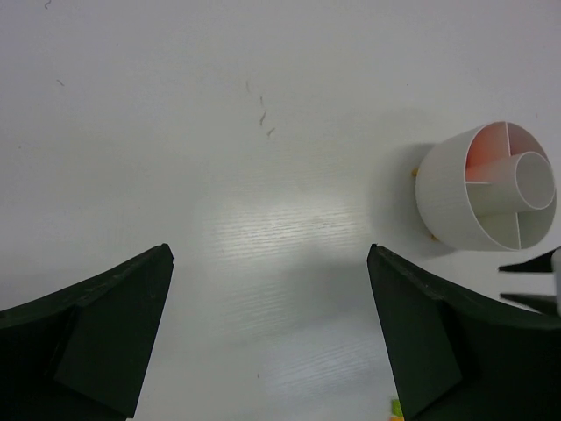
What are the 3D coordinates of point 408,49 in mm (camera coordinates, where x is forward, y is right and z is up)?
(473, 173, 223)

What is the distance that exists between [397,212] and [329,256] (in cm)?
11.2

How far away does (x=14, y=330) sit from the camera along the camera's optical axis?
63 mm

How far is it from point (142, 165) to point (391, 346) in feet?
0.964

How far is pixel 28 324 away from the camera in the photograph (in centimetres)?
6.8

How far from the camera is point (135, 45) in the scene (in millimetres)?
348

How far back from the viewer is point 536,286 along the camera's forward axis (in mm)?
503

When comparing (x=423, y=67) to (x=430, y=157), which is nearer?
(x=430, y=157)

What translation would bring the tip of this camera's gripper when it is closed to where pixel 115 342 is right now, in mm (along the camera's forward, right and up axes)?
(-49, -43, -20)

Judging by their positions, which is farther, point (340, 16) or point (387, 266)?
point (340, 16)

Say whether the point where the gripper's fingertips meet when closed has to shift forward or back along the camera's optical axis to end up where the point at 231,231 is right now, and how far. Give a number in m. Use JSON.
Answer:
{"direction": "forward", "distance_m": 0.210}

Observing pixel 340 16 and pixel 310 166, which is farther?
pixel 340 16

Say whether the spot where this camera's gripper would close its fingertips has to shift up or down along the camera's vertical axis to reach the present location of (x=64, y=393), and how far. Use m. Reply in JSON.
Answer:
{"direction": "down", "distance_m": 0.023}

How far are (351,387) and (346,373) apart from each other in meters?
0.017

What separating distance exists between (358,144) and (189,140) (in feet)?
0.666

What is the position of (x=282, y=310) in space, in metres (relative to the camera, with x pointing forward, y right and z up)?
(0.367, -0.001, -0.107)

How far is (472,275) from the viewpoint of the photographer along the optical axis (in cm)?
46.4

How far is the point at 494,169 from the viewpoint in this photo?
36.6 centimetres

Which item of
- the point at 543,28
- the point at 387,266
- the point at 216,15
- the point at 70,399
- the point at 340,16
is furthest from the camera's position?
the point at 543,28

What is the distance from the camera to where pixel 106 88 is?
0.334 m

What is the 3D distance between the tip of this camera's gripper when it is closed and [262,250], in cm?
22.0

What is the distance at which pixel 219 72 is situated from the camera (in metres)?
0.376

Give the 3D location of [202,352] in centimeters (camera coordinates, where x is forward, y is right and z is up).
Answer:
(33.4, -7.9, -13.8)

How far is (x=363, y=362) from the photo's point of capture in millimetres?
393

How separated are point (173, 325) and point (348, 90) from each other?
0.336m

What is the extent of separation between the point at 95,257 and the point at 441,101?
47.3cm

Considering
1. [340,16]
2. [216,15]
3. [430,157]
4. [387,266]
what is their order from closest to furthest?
[387,266]
[216,15]
[430,157]
[340,16]
